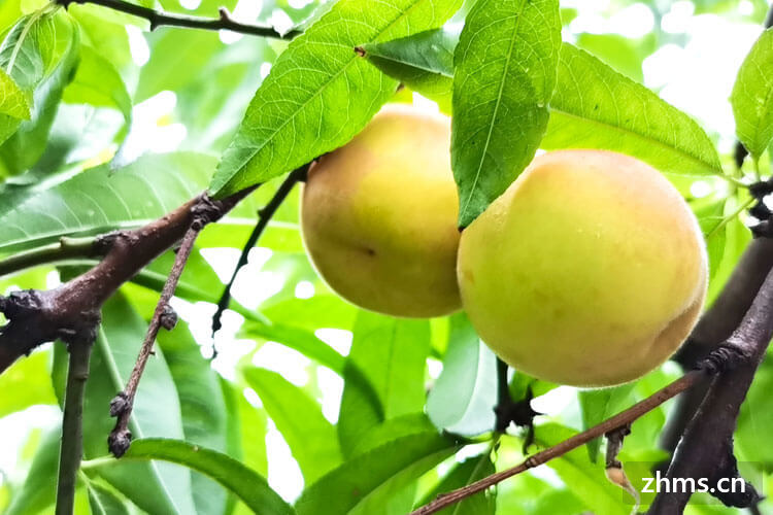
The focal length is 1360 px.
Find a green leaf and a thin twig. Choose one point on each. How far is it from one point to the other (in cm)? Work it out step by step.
Green leaf: at (599, 110), depth ≈ 38.7 cm
Thin twig: at (153, 331), depth ≈ 36.2 cm
Offset in the image plane ≈ 13.8 cm
Depth offset = 38.7 − 36.2 = 2.5 cm
Straight-line distance = √(offset in the image plane² + depth offset²) = √(13.8² + 2.5²) = 14.0 cm
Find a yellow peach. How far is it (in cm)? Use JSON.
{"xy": [583, 270], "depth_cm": 37.0}
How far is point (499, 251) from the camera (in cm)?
38.2
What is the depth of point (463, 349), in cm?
52.1
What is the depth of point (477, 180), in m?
0.347
